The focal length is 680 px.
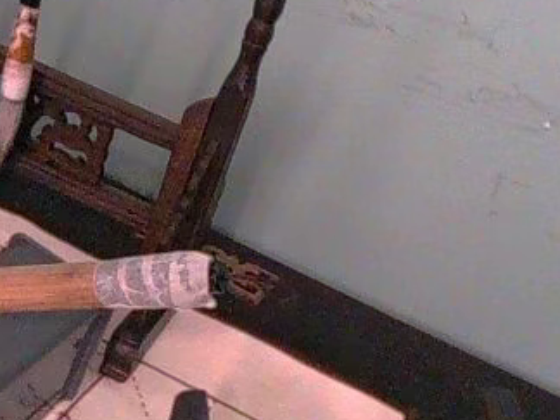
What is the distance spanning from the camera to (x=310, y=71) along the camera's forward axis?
407 millimetres

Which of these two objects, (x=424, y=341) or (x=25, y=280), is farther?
(x=424, y=341)

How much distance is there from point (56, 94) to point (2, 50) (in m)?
0.031

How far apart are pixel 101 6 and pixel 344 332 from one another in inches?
10.07

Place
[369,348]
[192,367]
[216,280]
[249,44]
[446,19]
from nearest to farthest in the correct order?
[216,280]
[249,44]
[192,367]
[446,19]
[369,348]

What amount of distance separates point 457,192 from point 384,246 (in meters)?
0.059

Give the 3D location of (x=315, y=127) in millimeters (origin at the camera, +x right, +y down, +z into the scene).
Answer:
(22, -51, 419)

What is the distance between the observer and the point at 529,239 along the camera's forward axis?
15.81 inches

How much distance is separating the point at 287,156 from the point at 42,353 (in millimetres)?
225

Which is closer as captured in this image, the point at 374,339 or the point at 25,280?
the point at 25,280

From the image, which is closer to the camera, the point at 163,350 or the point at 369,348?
the point at 163,350

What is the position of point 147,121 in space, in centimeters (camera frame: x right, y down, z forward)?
(-6.1, -4.1, 32.0)

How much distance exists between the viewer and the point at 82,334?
0.895 feet

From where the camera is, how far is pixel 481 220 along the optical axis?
407 mm

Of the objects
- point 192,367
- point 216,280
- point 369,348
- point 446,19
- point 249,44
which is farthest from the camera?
point 369,348

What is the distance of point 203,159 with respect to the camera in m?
0.311

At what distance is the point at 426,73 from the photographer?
0.386m

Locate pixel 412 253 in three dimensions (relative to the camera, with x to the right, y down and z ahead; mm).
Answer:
(84, 27, 429)

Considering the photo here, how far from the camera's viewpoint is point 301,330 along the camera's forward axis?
0.397 metres

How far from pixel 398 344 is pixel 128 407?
177 mm

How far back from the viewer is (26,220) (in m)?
0.399

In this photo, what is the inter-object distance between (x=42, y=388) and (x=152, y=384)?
0.228ft

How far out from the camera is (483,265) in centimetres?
41.7
